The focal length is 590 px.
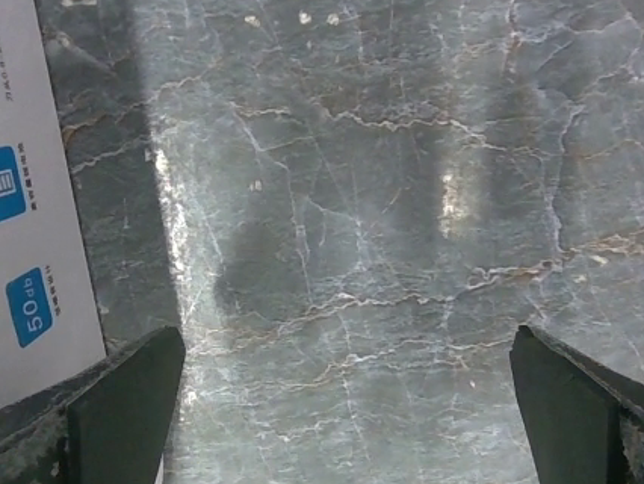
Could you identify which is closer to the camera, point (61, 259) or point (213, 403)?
point (61, 259)

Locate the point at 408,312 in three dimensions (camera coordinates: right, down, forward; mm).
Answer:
(25, 20, 169)

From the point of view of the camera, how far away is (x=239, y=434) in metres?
0.183

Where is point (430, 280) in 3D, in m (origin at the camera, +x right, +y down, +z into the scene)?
(0.031, 0.011, 0.166)

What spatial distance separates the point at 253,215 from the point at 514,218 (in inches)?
2.83

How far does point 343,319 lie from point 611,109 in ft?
0.301

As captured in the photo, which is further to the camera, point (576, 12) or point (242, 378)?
point (242, 378)

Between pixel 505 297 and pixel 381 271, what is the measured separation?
3.6 centimetres

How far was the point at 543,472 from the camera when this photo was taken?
0.124 m

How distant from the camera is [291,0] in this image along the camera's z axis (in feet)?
0.494

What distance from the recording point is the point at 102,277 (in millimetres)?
174

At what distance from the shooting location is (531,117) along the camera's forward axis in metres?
0.152

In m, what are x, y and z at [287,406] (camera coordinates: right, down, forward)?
(-0.010, 0.050, 0.180)

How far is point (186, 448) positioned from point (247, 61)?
118mm

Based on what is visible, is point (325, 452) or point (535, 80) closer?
point (535, 80)

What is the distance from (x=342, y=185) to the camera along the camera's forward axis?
0.161 m

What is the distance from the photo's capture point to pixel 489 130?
0.154 m

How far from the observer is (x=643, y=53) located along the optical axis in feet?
0.479

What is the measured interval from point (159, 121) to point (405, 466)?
125mm

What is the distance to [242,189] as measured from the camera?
0.537ft

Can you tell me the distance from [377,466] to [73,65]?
0.474 feet
